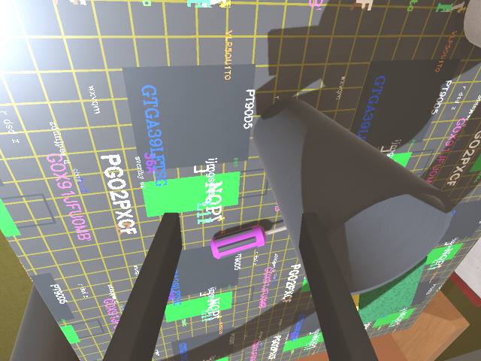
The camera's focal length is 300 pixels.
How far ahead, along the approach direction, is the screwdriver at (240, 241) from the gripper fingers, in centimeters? The remaining forward travel before the fingers are even with the screwdriver at (240, 241) is 10.8 centimeters.
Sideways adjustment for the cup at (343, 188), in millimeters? Compared with the fingertips, the cup at (343, 188) sits off to the side by 42 millimeters right.
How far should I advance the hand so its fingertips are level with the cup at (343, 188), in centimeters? The axial distance from the jaws to the cup at (343, 188) is 1.0 centimeters.
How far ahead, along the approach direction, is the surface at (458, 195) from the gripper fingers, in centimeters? Measured along the approach axis, the fingertips are short of the surface at (458, 195) by 19.1 centimeters.
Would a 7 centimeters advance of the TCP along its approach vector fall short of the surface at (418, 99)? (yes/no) yes
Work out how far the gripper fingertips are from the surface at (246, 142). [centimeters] The distance separating the surface at (246, 142) from the fingertips is 10.9 centimeters.
